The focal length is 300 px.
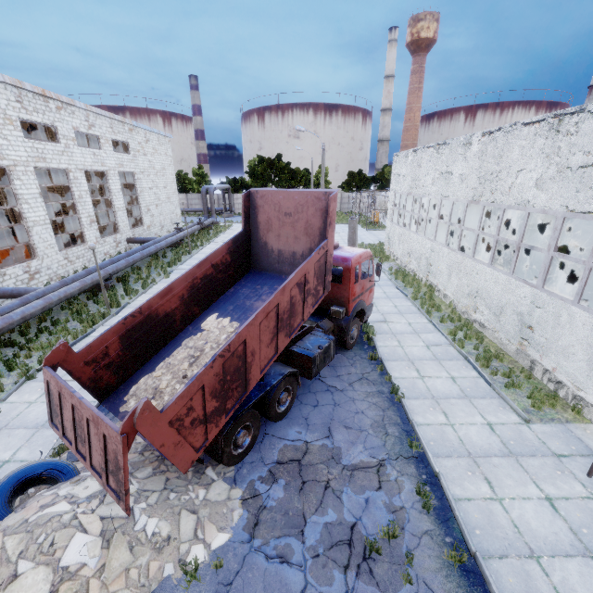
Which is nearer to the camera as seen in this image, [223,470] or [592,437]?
[223,470]

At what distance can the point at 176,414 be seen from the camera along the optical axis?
4824mm

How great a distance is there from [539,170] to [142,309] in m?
12.7

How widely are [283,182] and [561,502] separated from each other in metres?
56.9

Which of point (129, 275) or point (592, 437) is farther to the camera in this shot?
point (129, 275)

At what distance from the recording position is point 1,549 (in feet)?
14.5

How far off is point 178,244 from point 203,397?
26.7 m

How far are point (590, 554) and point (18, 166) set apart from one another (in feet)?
86.9

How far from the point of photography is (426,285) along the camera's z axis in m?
17.9

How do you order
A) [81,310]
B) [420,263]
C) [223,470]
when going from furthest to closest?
[420,263] > [81,310] > [223,470]

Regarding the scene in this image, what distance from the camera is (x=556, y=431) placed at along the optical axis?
7.72 m

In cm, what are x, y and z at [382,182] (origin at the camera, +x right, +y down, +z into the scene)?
(1732, -2312, 5991)

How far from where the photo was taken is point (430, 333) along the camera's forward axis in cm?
1257

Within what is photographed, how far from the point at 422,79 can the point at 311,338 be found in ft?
309

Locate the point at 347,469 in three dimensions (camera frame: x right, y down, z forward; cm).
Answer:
(115, 388, 666)

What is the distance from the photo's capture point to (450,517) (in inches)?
227

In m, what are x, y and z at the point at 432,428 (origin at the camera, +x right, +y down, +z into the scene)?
(3.59, 3.49, 7.83)

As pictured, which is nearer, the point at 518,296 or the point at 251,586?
the point at 251,586

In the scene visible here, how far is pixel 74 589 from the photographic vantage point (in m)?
4.27

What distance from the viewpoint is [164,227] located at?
3509cm

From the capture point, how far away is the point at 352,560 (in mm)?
5098

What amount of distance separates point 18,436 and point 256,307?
22.8 feet

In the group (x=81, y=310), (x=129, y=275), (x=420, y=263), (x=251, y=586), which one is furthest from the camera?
(x=129, y=275)
